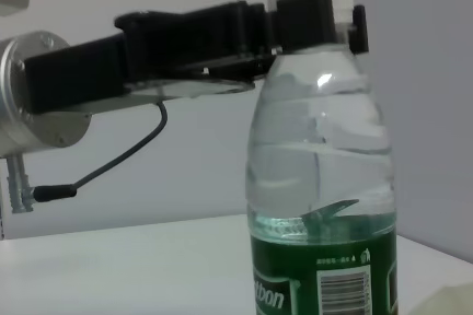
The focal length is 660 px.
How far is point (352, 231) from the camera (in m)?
0.24
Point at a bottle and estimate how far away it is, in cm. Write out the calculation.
Position in the image: (322, 210)
Endpoints: (248, 208), (393, 198)
Size in the image = √((393 - 248)² + (208 - 198)²) = 145 px
Actual size ≈ 5.4 cm
Depth = focal length · actual size / size in the image = 660 · 5.4 / 145 = 24.6 cm
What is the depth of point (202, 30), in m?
0.24
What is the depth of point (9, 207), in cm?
74.8
